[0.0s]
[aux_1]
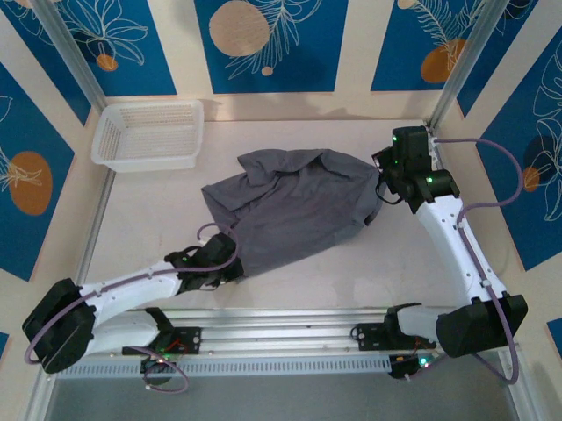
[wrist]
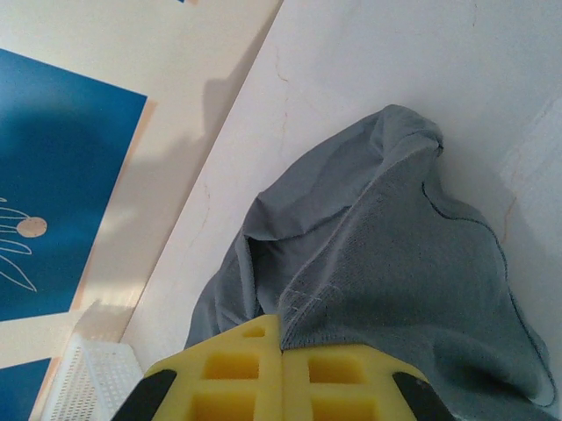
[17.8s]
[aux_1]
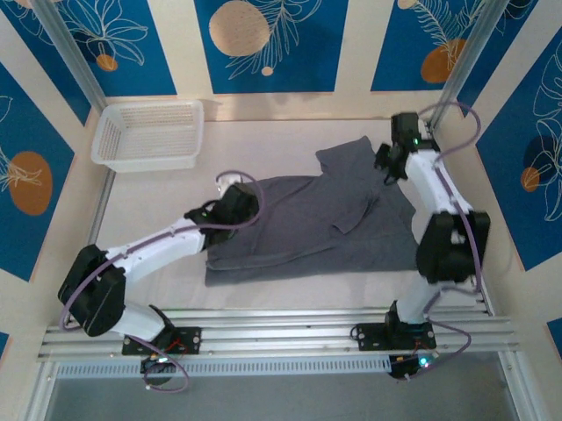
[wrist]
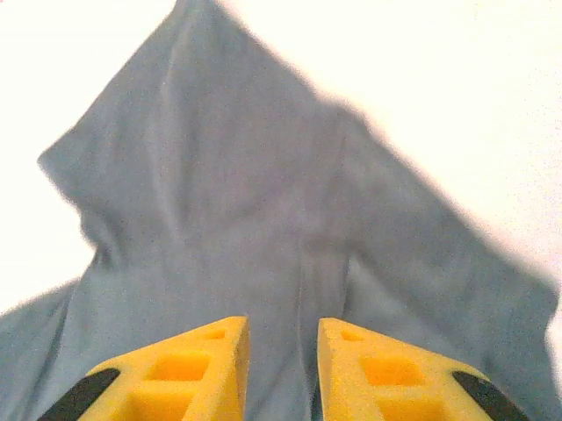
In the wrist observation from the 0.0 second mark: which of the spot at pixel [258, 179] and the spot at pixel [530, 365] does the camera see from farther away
The spot at pixel [258, 179].
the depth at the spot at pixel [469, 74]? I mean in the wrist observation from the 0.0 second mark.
311 millimeters.
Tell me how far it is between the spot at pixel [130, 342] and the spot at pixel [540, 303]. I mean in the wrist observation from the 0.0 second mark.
700 millimeters.
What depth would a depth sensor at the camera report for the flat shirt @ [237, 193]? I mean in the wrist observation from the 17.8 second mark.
252 millimeters.
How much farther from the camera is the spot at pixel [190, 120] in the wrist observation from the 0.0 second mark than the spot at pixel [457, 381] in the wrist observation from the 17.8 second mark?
457 millimeters.
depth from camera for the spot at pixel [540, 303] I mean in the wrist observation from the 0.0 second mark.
265 millimeters.
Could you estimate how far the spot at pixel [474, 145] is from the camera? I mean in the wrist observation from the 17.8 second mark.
221 millimeters.
